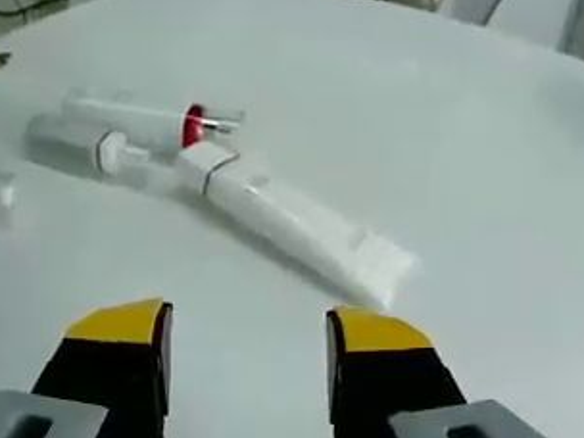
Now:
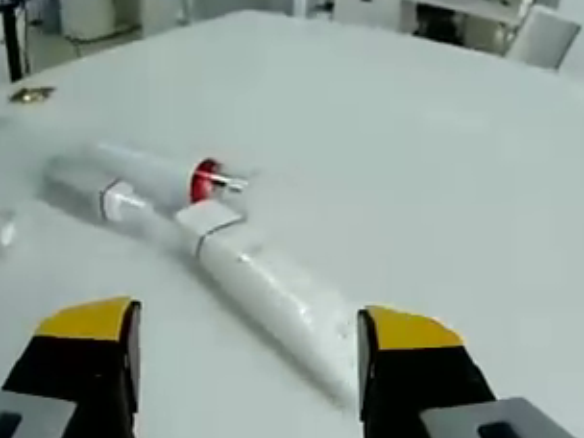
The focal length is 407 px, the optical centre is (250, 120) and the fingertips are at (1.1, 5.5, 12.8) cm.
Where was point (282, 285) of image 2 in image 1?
[293, 212]
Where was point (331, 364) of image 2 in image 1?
[351, 275]
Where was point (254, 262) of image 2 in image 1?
[262, 193]
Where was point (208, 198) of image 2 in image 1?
[201, 141]
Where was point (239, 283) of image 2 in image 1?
[251, 212]
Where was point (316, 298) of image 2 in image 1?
[326, 222]
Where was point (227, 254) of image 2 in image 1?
[235, 187]
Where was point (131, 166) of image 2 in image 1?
[120, 117]
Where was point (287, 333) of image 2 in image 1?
[304, 252]
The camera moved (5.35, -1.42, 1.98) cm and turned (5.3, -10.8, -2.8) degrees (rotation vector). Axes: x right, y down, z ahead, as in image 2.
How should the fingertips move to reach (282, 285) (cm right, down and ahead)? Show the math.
Same point in image 1: (293, 212)
Lens distortion: small
With the camera's turn undone = (293, 212) rotated by (-5.3, 10.8, 2.8) degrees = (370, 261)
Shift in x = 370 - 282 = 88 px
Pixels from centre = 370 - 250 = 120 px
Depth = (focal length * move right - pixels from centre * move ahead) / shift = (407 * 5.35 - 120 * 1.98) / 88 = (2177.45 - 237.6) / 88 = 1939.85 / 88 = 22.0 cm
Right of the camera: about 1.8 cm
Down from the camera: about 9.5 cm
Offset = (right, down, depth) - fingertips = (1.8, 9.5, 22.0) - (1.1, 5.5, 12.8) = (0.7, 4.0, 9.2) cm
Between the fingers? no
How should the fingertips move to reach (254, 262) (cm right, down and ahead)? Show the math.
Same point in image 1: (262, 193)
Lens distortion: small
With the camera's turn undone = (262, 193) rotated by (-5.3, 10.8, 2.8) degrees = (337, 237)
Shift in x = 337 - 254 = 83 px
Pixels from centre = 337 - 250 = 87 px
Depth = (focal length * move right - pixels from centre * move ahead) / shift = (407 * 5.35 - 87 * 1.98) / 83 = (2177.45 - 172.26) / 83 = 2005.19 / 83 = 24.2 cm
Right of the camera: about 0.3 cm
Down from the camera: about 8.8 cm
Offset = (right, down, depth) - fingertips = (0.3, 8.8, 24.2) - (1.1, 5.5, 12.8) = (-0.8, 3.3, 11.4) cm
Between the fingers? no
